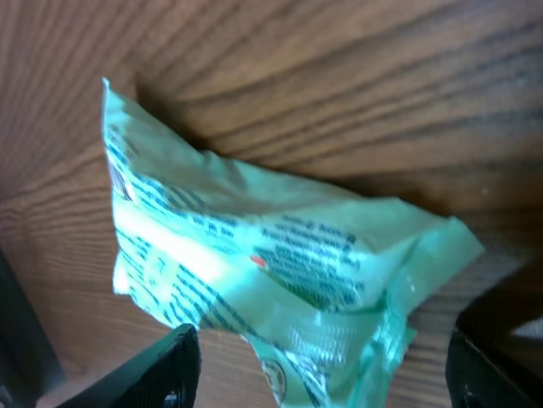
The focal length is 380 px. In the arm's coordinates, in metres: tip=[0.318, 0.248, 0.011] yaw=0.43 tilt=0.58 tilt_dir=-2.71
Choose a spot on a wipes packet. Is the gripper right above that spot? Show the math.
Wipes packet: at (287, 262)
Spot straight below the gripper: (320, 345)
Offset right in the picture ~ -0.008 m
Offset up in the picture ~ 0.023 m
Picture right, in the arm's axes = (cos(yaw), sin(yaw)) = (cos(0.43), sin(0.43)) = (0.909, 0.417)
Picture up, in the arm's axes = (-sin(yaw), cos(yaw)) = (-0.417, 0.909)
Move = offset right * picture right + offset up * picture up = -0.008 * (0.909, 0.417) + 0.023 * (-0.417, 0.909) = (-0.017, 0.018) m
Goal = tip + move = (0.318, 0.248) + (-0.017, 0.018) = (0.301, 0.266) m
Distance to move = sqrt((-0.017)**2 + 0.018**2) = 0.025 m
Lined up (within 0.02 m)? 0.025 >= 0.02, so no
